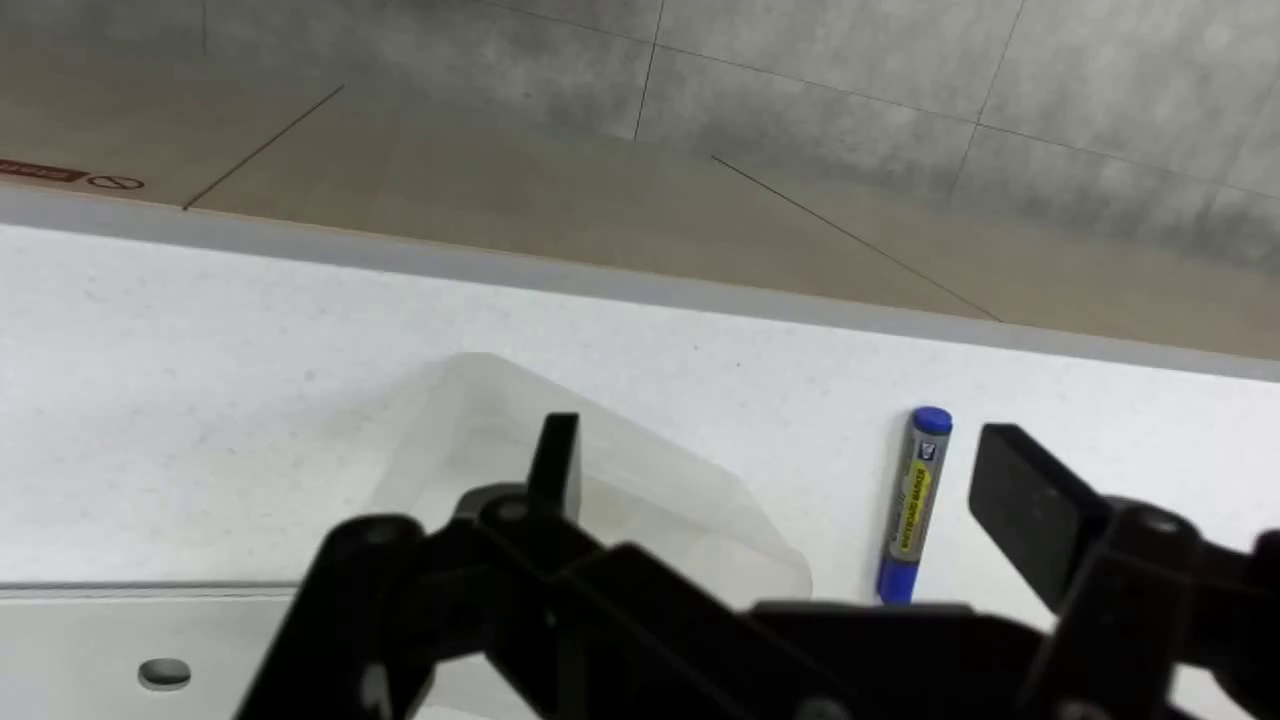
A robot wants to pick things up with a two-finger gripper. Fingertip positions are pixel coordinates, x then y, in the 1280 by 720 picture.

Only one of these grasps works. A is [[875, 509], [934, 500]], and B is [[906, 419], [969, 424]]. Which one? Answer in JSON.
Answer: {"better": "A", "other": "off_balance"}

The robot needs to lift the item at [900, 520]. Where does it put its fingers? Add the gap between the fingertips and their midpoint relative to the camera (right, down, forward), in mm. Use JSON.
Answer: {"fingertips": [[864, 512], [943, 503]], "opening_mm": 49, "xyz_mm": [145, 80, 407]}

